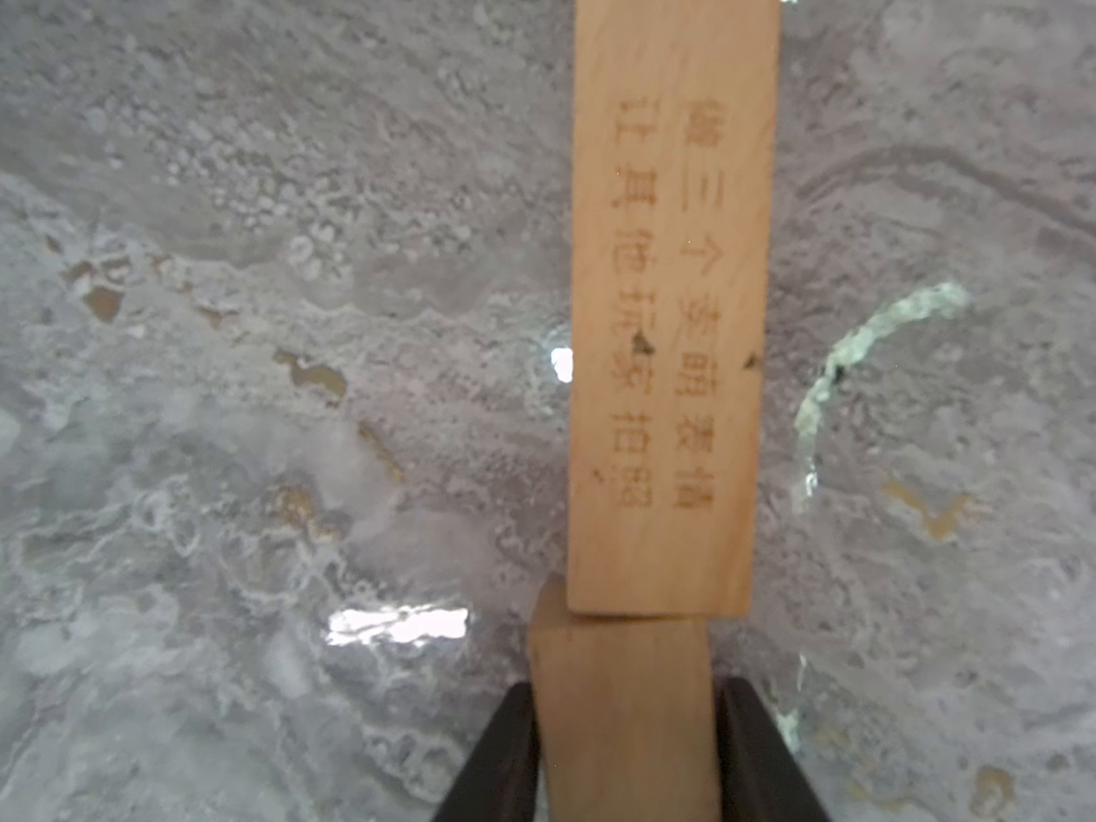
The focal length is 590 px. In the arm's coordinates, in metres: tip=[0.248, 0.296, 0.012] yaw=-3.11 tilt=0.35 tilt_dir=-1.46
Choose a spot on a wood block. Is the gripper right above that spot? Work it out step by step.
Wood block: pixel (623, 785)
Spot straight below the gripper: (625, 716)
Error right in the picture ≈ 0.000 m
Error up in the picture ≈ 0.000 m
Picture right, in the arm's axes = (cos(yaw), sin(yaw)) = (cos(-3.11), sin(-3.11)) = (-1.000, -0.032)
Picture up, in the arm's axes = (-sin(yaw), cos(yaw)) = (0.032, -1.000)
Move = error right · picture right + error up · picture up = 0.000 · (-1.000, -0.032) + 0.000 · (0.032, -1.000) = (0.000, 0.000) m
Target = tip + move = (0.248, 0.296) + (0.000, 0.000) = (0.248, 0.296) m
Length of the move = √(0.000² + 0.000²) = 0.000 m
Lined up (within 0.02 m)? 0.000 < 0.02, so yes
